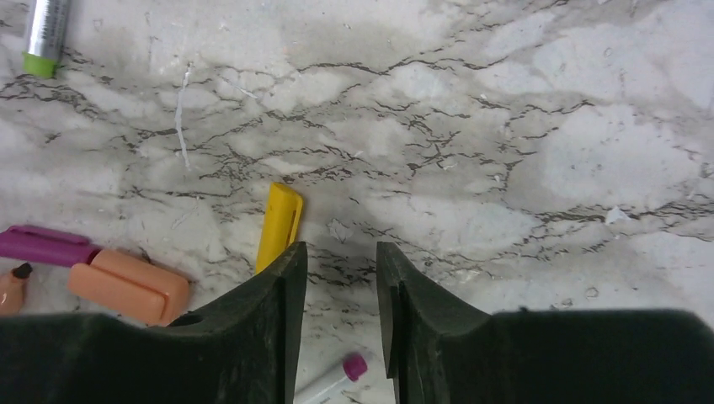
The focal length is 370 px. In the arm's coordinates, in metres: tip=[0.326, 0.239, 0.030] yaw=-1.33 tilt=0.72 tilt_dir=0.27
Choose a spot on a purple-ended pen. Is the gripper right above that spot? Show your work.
Purple-ended pen: pixel (354, 367)
Spot straight below the gripper: (345, 240)
Gap right in the picture: about 0.004 m
Gap up in the picture: about -0.061 m
Picture right, in the arm's axes = (cos(yaw), sin(yaw)) = (cos(-1.33), sin(-1.33)) = (0.238, -0.971)
Picture up, in the arm's axes = (-sin(yaw), cos(yaw)) = (0.971, 0.238)
Move = gap right * picture right + gap up * picture up = 0.004 * (0.238, -0.971) + (-0.061) * (0.971, 0.238) = (-0.058, -0.018) m
Target = tip + move = (0.326, 0.239) + (-0.058, -0.018) = (0.268, 0.221) m
Distance to move = sqrt((-0.058)^2 + (-0.018)^2) = 0.061 m
Lined up (within 0.02 m)? 0.061 >= 0.02, so no
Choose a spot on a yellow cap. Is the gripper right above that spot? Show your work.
Yellow cap: pixel (278, 225)
Spot straight below the gripper: (345, 240)
Gap right in the picture: about -0.028 m
Gap up in the picture: about 0.008 m
Picture right, in the arm's axes = (cos(yaw), sin(yaw)) = (cos(-1.33), sin(-1.33)) = (0.238, -0.971)
Picture up, in the arm's axes = (-sin(yaw), cos(yaw)) = (0.971, 0.238)
Move = gap right * picture right + gap up * picture up = -0.028 * (0.238, -0.971) + 0.008 * (0.971, 0.238) = (0.001, 0.029) m
Target = tip + move = (0.326, 0.239) + (0.001, 0.029) = (0.327, 0.268) m
Distance to move = sqrt(0.001^2 + 0.029^2) = 0.029 m
Lined up (within 0.02 m)? 0.029 >= 0.02, so no
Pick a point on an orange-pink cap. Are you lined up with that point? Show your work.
Orange-pink cap: pixel (126, 286)
Spot straight below the gripper: (345, 240)
Gap right in the picture: about -0.091 m
Gap up in the picture: about -0.016 m
Picture right, in the arm's axes = (cos(yaw), sin(yaw)) = (cos(-1.33), sin(-1.33)) = (0.238, -0.971)
Picture up, in the arm's axes = (-sin(yaw), cos(yaw)) = (0.971, 0.238)
Move = gap right * picture right + gap up * picture up = -0.091 * (0.238, -0.971) + (-0.016) * (0.971, 0.238) = (-0.037, 0.085) m
Target = tip + move = (0.326, 0.239) + (-0.037, 0.085) = (0.289, 0.324) m
Distance to move = sqrt((-0.037)^2 + 0.085^2) = 0.093 m
Lined up (within 0.02 m)? 0.093 >= 0.02, so no
